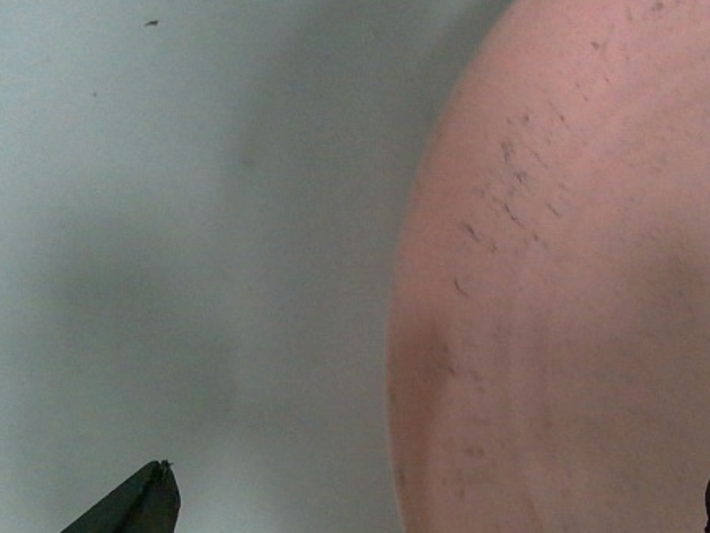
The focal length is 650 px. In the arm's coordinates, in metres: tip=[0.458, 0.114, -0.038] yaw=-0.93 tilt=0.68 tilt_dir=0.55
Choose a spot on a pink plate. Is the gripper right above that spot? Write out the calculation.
Pink plate: pixel (642, 279)
Where the gripper would land: (400, 459)
Offset right in the image ≈ 0.051 m
Offset up in the image ≈ 0.038 m
Image right, in the arm's axes = (cos(yaw), sin(yaw)) = (cos(-0.93), sin(-0.93)) = (0.598, -0.802)
Image up, in the arm's axes = (-sin(yaw), cos(yaw)) = (0.802, 0.598)
Move = offset right * image right + offset up * image up = 0.051 * (0.598, -0.802) + 0.038 * (0.802, 0.598) = (0.061, -0.018) m
Target = tip + move = (0.458, 0.114) + (0.061, -0.018) = (0.519, 0.096) m
Length of the move = sqrt(0.061^2 + (-0.018)^2) = 0.064 m
Lined up (within 0.02 m)? 0.064 >= 0.02, so no
